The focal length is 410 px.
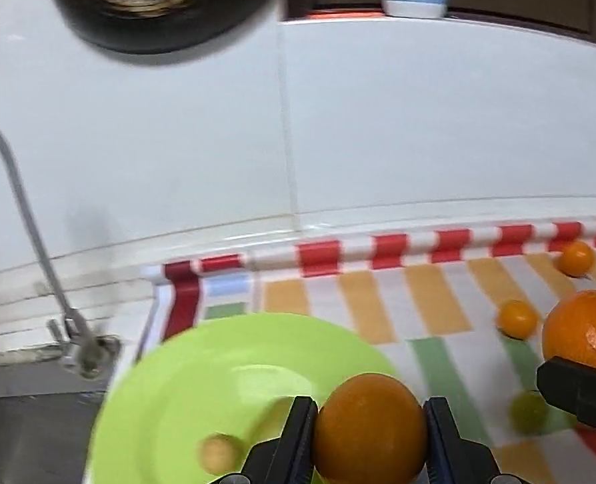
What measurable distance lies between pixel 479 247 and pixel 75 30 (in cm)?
46.1

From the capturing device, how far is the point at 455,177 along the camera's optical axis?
39.4 centimetres

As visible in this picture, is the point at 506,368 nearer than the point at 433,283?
Yes

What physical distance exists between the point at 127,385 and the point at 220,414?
80mm

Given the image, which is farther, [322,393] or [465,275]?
[465,275]

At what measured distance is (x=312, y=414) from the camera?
106mm

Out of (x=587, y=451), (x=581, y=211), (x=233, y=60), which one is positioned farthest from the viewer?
(x=581, y=211)

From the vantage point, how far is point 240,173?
1.261ft

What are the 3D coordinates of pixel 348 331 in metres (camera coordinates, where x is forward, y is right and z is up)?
(0.305, 0.038, -0.068)

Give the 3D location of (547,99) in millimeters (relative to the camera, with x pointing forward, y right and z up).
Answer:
(351, 248, 159)

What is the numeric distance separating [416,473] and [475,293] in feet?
0.990

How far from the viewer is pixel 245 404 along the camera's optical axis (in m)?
0.273

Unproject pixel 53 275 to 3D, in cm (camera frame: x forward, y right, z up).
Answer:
(31.4, -21.6, -2.0)

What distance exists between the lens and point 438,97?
0.355 meters

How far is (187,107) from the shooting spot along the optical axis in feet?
1.148

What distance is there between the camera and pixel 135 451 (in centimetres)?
23.6

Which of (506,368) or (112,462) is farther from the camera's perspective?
(506,368)

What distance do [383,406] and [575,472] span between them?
0.199 metres

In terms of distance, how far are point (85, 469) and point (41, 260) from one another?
172 millimetres

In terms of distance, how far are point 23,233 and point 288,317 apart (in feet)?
1.064

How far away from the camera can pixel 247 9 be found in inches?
11.83

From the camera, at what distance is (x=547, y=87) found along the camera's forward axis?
1.132ft

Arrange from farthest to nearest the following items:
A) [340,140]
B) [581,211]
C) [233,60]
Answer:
[581,211]
[340,140]
[233,60]
